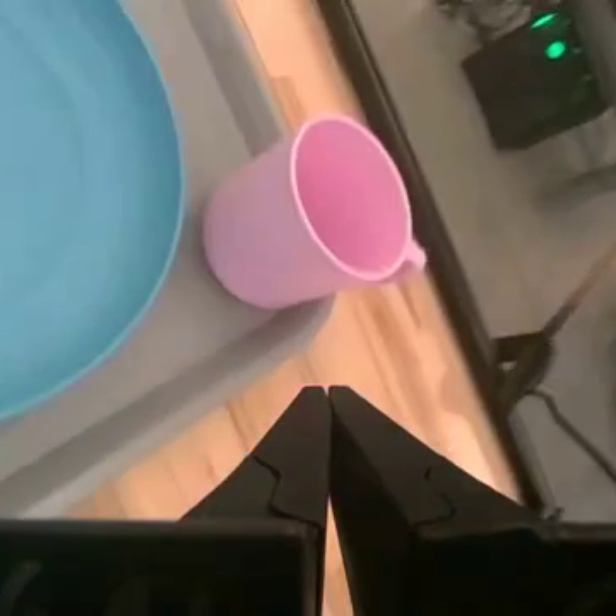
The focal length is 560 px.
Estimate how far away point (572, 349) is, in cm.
278.9
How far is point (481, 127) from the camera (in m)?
2.659
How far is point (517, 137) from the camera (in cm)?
267.7
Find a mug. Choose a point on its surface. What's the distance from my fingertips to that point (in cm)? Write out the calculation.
Where the fingertips would meet: pixel (325, 406), depth ~ 10.9 cm
Mug: pixel (307, 225), depth ~ 26.0 cm
Forward = object depth - fingertip depth = 26.0 - 10.9 = 15.1 cm
Right of the fingertips ~ 0.6 cm
Down from the fingertips ~ -5.9 cm
Total distance = sqrt(forward**2 + right**2 + down**2) = sqrt(15.1**2 + 0.6**2 + (-5.9)**2) = 16.2 cm
